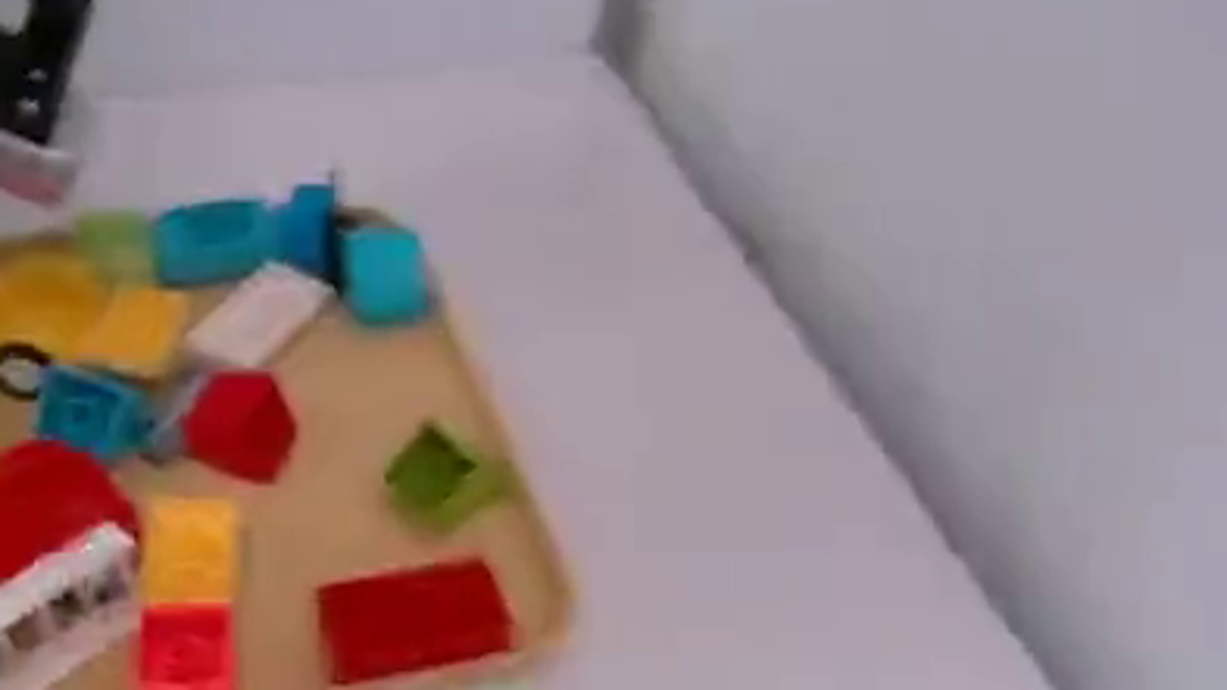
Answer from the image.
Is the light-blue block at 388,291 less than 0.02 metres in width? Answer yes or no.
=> no
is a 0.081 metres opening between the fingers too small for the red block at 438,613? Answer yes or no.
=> no
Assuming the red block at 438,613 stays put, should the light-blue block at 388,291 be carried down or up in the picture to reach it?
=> down
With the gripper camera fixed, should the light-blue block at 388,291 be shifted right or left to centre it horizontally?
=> right
